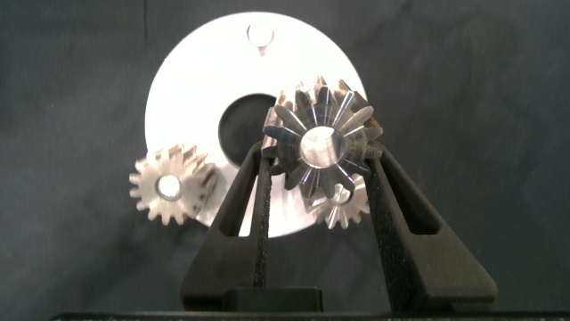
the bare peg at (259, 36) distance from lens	16 centimetres
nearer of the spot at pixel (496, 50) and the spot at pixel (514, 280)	The spot at pixel (496, 50)
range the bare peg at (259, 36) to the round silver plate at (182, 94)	6 centimetres
